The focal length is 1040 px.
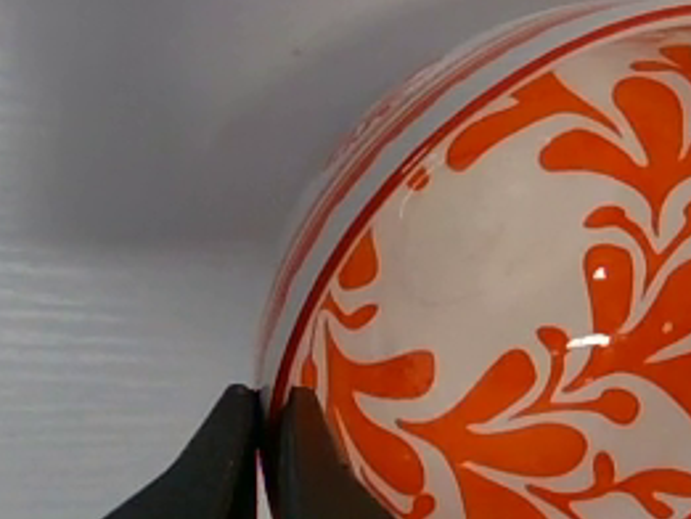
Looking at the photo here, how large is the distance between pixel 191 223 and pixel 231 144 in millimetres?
18

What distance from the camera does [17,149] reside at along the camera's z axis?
188mm

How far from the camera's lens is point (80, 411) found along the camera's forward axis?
0.215 metres

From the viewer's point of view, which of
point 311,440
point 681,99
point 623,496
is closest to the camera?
point 311,440

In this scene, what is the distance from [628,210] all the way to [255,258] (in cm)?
7.3

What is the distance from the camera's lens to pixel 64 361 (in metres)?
0.209

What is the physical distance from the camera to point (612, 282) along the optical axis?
202 mm

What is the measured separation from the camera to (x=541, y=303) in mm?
203

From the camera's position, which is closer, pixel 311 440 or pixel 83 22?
pixel 311 440

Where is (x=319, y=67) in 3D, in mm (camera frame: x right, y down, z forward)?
(-5, -36, 194)

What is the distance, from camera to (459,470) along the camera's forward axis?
198mm

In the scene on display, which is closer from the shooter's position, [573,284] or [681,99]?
[681,99]

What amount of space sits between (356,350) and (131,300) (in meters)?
0.049

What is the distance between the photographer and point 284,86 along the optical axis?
7.64 inches

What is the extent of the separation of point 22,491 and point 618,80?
0.147 m

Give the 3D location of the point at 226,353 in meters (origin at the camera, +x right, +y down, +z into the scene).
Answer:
(-0.025, 0.020, 0.216)

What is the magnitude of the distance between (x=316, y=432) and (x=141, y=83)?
9.0 centimetres

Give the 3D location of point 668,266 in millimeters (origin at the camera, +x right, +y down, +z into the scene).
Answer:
(61, 1, 199)

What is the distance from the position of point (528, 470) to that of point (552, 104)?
70mm

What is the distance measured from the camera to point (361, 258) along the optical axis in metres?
0.180

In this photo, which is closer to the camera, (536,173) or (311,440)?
(311,440)

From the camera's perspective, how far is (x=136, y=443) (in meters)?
0.221

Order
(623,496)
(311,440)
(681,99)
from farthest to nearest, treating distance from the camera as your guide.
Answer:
(623,496)
(681,99)
(311,440)
